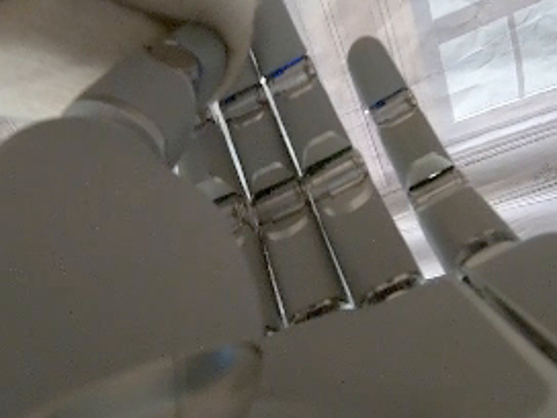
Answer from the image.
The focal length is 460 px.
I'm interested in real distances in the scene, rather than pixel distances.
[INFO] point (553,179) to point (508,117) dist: 12.2 cm
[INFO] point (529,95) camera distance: 62.4 cm
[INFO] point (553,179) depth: 68.5 cm
